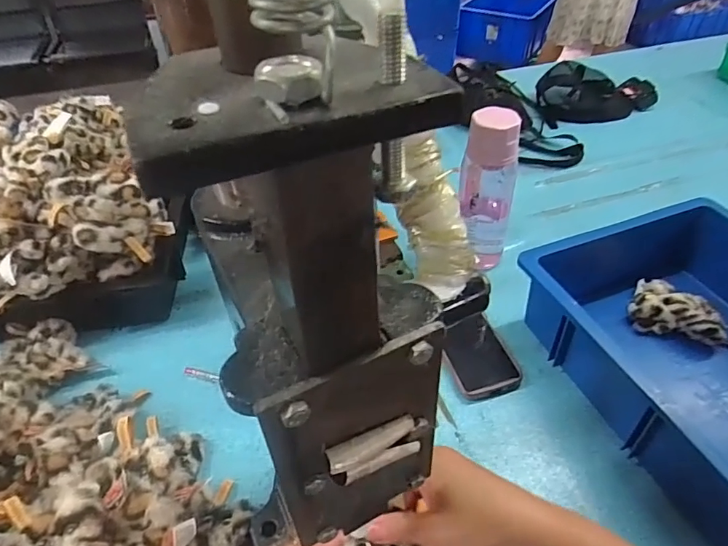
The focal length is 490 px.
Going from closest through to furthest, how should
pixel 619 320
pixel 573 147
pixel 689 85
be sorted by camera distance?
1. pixel 619 320
2. pixel 573 147
3. pixel 689 85

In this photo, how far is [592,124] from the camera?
1.13 meters

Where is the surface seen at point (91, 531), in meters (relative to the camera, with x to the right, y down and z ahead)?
(-0.209, 0.199, 0.386)

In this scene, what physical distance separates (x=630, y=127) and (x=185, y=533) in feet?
4.01

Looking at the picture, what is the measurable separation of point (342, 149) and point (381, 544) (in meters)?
0.32

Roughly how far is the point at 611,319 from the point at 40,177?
2.481 feet

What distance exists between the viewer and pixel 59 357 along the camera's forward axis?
62.7 centimetres

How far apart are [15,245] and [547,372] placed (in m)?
0.64

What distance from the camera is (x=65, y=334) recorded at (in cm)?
65.3

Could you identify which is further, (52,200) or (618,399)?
(52,200)

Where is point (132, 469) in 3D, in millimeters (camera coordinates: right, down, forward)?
(-205, 175, 444)

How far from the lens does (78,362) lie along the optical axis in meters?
0.63

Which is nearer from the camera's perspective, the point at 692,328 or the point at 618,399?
the point at 618,399

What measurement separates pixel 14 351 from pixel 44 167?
236 mm

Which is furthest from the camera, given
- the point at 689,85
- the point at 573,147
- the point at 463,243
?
the point at 689,85

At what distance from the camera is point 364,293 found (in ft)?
0.56

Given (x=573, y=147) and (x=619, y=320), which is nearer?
(x=619, y=320)

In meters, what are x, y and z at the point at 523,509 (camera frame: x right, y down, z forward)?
(0.104, 0.154, 0.312)

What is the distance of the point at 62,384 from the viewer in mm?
604

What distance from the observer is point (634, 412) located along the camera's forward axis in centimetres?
47.8

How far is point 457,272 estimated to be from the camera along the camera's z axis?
279mm

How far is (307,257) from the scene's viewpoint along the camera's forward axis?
14.6cm

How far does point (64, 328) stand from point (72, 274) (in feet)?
0.28
